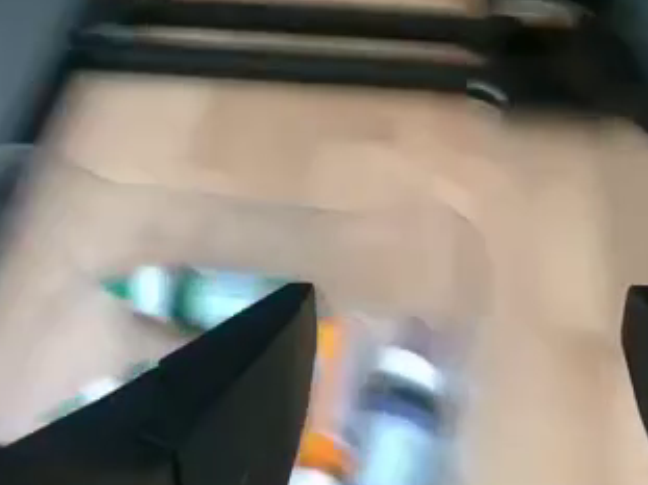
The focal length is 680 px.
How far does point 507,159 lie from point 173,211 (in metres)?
0.232

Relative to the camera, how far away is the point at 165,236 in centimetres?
45.5

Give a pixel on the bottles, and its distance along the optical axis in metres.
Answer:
[399, 423], 0.331 metres

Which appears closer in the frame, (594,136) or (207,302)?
(207,302)

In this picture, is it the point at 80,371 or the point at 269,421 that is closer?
the point at 269,421

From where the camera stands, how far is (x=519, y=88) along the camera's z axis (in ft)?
1.606

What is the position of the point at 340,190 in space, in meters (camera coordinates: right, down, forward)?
(0.013, -0.036, 0.463)

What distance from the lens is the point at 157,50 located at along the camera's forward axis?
53.3 centimetres

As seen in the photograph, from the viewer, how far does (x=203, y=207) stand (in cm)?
46.5

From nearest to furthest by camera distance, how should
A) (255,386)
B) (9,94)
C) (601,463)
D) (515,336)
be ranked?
(255,386) < (601,463) < (515,336) < (9,94)

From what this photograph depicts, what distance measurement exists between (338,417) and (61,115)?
0.314 m

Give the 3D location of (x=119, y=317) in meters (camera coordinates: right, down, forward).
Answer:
(-0.120, 0.044, 0.425)

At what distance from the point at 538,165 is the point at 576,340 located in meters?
0.133

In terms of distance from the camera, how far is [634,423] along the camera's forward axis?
0.355 m

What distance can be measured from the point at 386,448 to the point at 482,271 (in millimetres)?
139

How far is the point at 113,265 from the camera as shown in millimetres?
446

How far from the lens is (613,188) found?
0.441 metres

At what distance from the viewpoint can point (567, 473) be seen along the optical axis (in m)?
0.345
